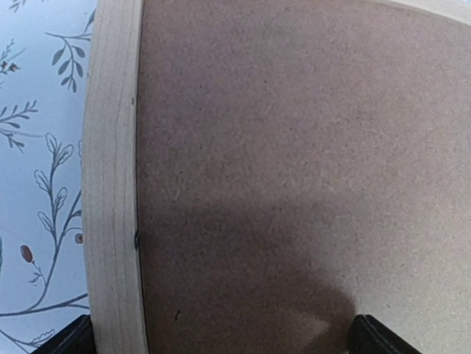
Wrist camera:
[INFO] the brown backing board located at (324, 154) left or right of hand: right
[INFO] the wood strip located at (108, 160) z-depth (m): 0.101
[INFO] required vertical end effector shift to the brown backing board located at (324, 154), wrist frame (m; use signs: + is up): +0.053
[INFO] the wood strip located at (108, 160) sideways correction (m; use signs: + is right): -0.042
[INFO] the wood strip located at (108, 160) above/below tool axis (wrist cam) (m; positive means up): +0.052
